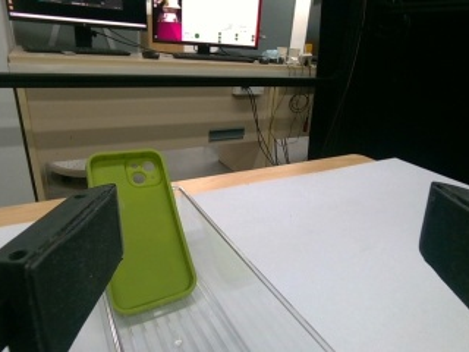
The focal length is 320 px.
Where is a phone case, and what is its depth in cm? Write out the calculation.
Pixel: (154, 279)
Edges: (119, 153), (157, 305)
Size in the image = √((157 - 119)² + (305 - 153)²) = 157 px
Actual size ≈ 15.0 cm
Depth = focal length × actual size / size in the image = 320 × 15.0 / 157 = 30.6 cm
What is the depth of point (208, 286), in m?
0.305
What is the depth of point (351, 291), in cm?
31.2
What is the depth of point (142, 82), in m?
1.079
